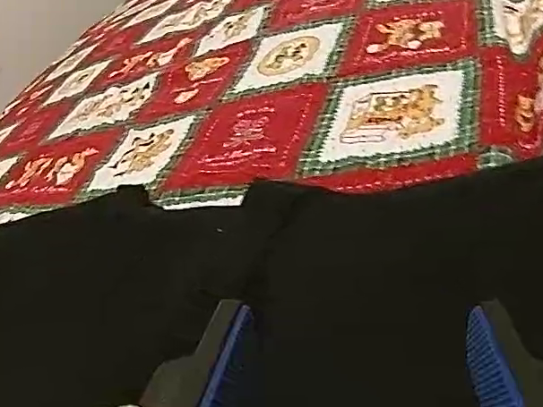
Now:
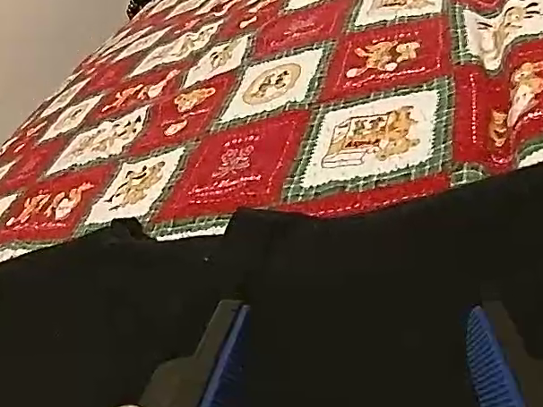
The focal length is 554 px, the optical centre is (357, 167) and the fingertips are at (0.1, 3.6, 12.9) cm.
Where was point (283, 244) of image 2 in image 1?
[300, 219]
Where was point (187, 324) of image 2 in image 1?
[195, 303]
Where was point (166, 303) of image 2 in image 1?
[173, 278]
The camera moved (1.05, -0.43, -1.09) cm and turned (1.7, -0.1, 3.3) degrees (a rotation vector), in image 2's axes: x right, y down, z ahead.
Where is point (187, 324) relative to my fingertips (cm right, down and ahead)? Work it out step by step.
Same point in image 1: (195, 303)
Lens distortion: too large to triangulate
Depth by eye ~ 20.9 cm
Right of the camera ~ -6.8 cm
Down from the camera ~ 6.3 cm
From the fingertips = (right, down, depth) - fingertips = (-6.8, 6.3, 20.9) - (0.1, 3.6, 12.9) = (-6.9, 2.7, 8.0) cm
Between the fingers? no
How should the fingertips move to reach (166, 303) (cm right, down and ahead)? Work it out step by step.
Same point in image 1: (173, 278)
Lens distortion: too large to triangulate
Depth by eye ~ 22.3 cm
Right of the camera ~ -8.2 cm
Down from the camera ~ 5.9 cm
From the fingertips = (right, down, depth) - fingertips = (-8.2, 5.9, 22.3) - (0.1, 3.6, 12.9) = (-8.3, 2.3, 9.4) cm
Between the fingers? no
